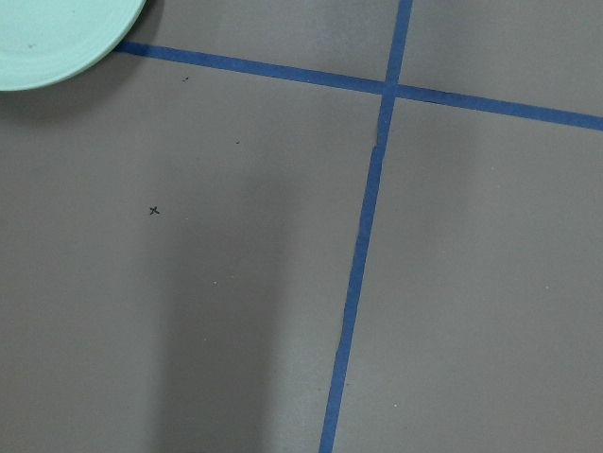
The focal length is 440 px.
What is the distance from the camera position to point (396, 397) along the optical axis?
34.0 cm

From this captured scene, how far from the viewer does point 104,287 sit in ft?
1.149

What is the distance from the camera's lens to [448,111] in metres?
0.339

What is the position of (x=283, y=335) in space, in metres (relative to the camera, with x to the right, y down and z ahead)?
(-0.014, 0.085, 0.344)

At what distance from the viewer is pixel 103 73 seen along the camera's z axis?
35.0cm

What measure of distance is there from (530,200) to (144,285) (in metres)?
0.309

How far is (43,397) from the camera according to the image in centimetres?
35.2

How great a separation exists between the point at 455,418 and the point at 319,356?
0.376ft

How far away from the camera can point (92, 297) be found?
1.150ft

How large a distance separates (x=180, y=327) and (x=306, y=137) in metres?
0.180

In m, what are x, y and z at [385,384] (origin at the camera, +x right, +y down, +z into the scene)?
(0.065, 0.123, 0.340)

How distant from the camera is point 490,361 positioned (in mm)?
337

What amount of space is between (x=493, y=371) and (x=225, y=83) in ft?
1.006

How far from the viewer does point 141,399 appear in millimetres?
349

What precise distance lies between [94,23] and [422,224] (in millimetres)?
299

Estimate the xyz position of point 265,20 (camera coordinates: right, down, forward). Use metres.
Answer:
(-0.029, -0.163, 0.344)

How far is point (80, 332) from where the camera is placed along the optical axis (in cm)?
35.1

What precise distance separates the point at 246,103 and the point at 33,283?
0.735ft
